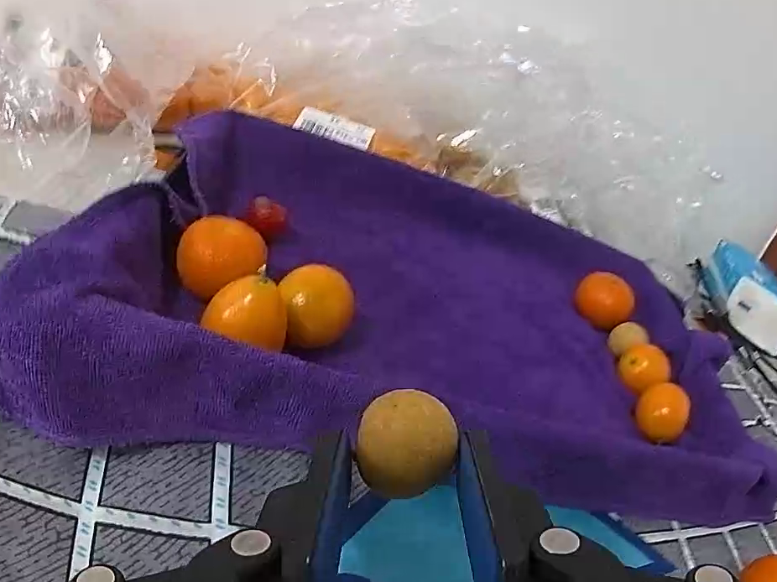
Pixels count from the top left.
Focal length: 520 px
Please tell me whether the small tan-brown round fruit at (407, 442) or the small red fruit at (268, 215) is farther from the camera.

It would be the small red fruit.

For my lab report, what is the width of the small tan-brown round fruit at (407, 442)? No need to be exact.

I'd estimate 2 cm.

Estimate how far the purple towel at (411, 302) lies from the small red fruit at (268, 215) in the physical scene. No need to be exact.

8 cm or so.

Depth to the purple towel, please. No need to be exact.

I'd say 27 cm.

